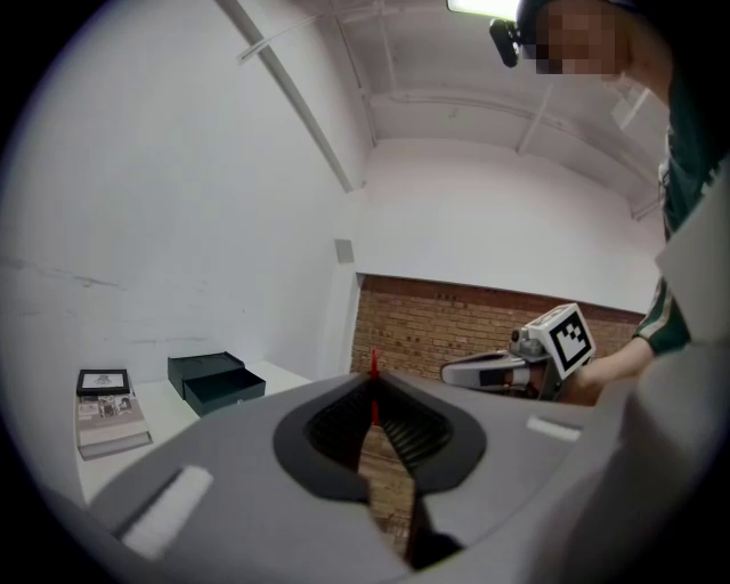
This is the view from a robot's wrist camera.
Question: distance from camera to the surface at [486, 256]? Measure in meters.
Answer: 1.181 m

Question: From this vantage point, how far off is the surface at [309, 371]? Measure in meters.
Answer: 1.189 m

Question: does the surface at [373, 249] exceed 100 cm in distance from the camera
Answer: yep

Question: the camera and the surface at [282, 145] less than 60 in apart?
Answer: yep

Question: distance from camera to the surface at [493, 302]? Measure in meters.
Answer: 1.260 m

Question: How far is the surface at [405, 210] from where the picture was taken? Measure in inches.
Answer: 54.9 in

